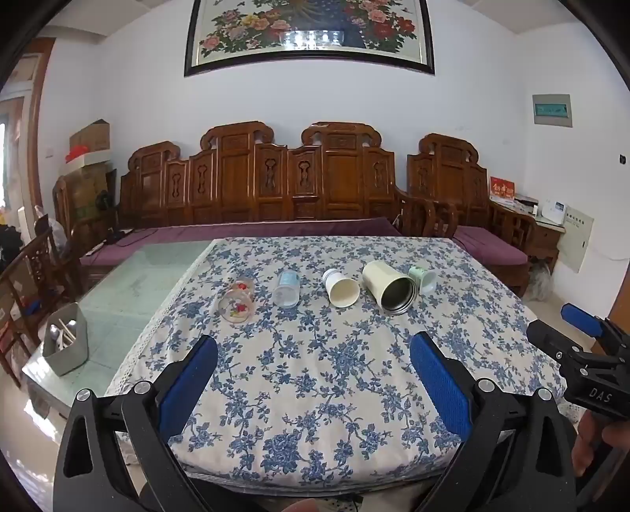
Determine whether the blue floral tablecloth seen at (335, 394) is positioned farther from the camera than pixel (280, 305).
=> No
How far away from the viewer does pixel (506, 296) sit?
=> 54.1 centimeters
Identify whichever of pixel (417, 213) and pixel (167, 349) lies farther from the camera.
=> Pixel (417, 213)
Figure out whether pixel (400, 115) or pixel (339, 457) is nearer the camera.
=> Pixel (339, 457)
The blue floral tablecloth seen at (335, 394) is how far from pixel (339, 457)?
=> 10.6 centimeters
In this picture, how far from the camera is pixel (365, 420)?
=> 28.9 centimeters
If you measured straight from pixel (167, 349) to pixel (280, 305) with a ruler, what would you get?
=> 26.5 centimeters
